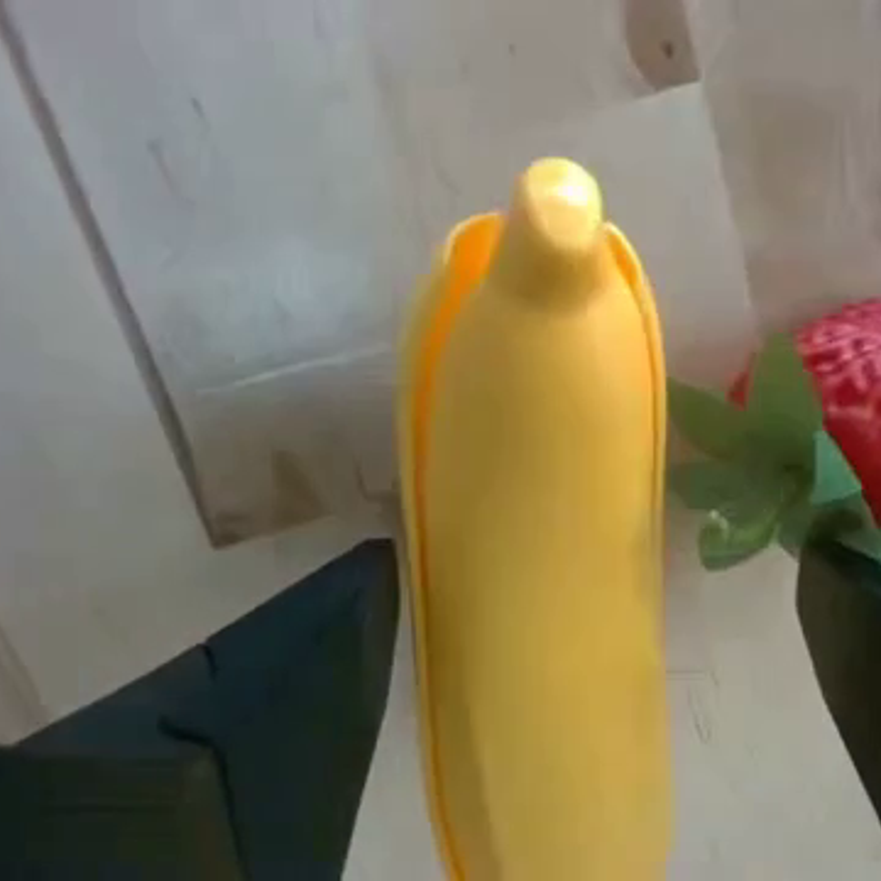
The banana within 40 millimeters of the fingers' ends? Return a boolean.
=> True
